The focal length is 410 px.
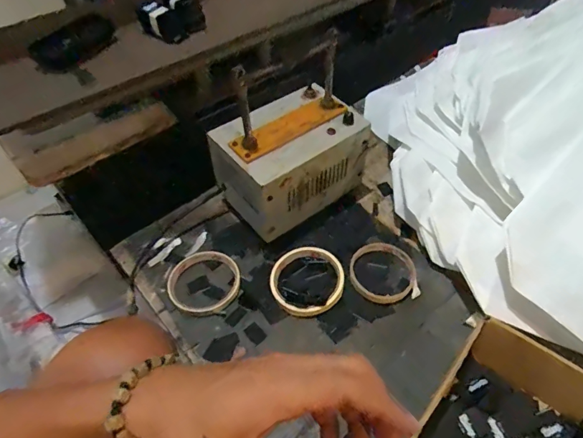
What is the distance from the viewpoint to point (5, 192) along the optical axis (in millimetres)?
1165

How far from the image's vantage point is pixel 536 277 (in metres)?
0.413

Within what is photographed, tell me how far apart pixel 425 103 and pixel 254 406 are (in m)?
0.512

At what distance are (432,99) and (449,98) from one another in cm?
2.8

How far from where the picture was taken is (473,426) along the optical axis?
388 mm

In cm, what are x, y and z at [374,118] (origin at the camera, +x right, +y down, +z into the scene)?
(13.5, -16.1, 65.5)

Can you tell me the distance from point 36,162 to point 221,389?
55.9 centimetres

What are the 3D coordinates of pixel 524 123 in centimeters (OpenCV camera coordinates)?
(28.2, -11.5, 47.7)

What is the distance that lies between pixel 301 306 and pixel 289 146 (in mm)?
189

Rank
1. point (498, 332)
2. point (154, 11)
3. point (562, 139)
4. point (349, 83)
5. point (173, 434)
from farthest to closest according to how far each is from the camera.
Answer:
point (349, 83), point (154, 11), point (562, 139), point (498, 332), point (173, 434)

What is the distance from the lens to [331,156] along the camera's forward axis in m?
0.512

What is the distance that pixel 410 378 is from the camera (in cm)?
42.6

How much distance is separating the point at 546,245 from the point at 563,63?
0.872 feet

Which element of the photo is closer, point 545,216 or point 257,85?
point 545,216

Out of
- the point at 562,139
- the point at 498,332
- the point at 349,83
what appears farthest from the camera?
the point at 349,83

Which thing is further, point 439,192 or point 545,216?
point 439,192

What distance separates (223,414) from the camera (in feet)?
0.749

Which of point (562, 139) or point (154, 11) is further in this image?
point (154, 11)

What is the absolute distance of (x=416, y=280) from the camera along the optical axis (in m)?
0.506

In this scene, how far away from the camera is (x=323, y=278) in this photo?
0.503m

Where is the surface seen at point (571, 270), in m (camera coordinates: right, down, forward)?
(0.296, 0.054, 0.414)

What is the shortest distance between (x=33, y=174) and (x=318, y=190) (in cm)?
41.6

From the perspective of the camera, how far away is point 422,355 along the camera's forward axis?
447 mm
